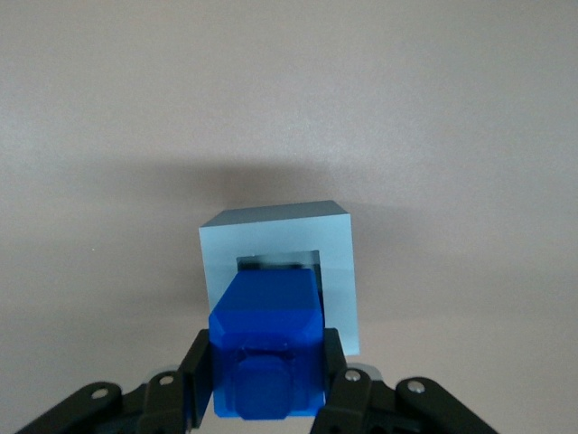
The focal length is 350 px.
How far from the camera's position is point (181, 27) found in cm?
26.0

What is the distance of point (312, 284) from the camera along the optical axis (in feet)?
0.562

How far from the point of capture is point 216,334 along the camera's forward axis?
0.135 metres

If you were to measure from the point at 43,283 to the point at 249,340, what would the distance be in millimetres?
245

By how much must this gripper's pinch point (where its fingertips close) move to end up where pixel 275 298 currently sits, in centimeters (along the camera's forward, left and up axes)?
(0.1, -0.2, 1.7)

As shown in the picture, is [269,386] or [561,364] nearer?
[269,386]

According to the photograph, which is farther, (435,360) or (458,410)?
(435,360)

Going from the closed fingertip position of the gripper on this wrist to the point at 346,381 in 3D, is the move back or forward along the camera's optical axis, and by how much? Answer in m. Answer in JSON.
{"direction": "back", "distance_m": 0.052}

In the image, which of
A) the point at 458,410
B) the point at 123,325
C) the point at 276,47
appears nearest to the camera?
the point at 458,410

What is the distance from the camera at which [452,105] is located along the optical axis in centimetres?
27.1

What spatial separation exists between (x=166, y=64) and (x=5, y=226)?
0.605 ft

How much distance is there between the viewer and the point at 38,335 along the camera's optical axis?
29.2 centimetres

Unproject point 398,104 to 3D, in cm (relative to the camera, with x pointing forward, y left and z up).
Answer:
(27.0, -8.2, 8.8)

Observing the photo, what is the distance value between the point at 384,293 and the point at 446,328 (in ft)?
0.210

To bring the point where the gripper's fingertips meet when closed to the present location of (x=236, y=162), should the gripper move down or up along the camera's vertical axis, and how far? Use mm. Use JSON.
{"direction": "up", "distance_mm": 97}

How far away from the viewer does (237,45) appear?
262 millimetres

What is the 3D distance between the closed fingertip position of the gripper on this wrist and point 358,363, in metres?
0.050

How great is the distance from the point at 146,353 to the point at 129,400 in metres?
0.218

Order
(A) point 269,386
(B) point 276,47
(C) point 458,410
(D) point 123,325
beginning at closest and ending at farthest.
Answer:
1. (C) point 458,410
2. (A) point 269,386
3. (B) point 276,47
4. (D) point 123,325

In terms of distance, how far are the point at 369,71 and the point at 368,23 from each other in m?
0.036

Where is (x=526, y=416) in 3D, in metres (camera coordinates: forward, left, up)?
(0.310, -0.210, -0.179)

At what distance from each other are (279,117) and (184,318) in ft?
0.600

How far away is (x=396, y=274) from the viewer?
0.290 m

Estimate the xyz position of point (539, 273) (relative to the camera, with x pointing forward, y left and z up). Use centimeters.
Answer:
(29.2, -20.9, -4.7)

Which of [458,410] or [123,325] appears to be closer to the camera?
[458,410]

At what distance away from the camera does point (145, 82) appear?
0.265 m

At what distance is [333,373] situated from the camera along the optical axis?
0.111 m
